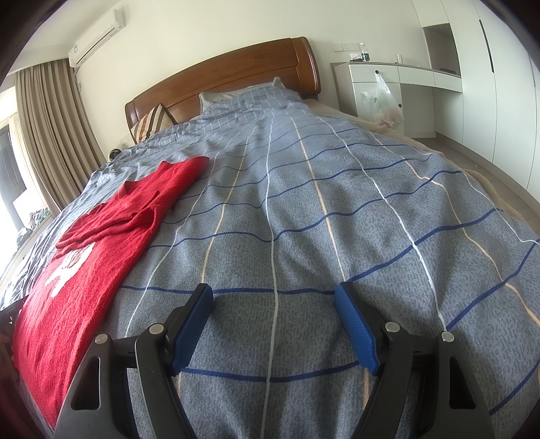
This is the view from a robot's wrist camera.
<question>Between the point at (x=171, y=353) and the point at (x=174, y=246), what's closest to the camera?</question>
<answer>the point at (x=171, y=353)</answer>
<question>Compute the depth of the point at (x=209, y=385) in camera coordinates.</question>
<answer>3.0 inches</answer>
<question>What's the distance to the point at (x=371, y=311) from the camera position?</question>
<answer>3.1 inches</answer>
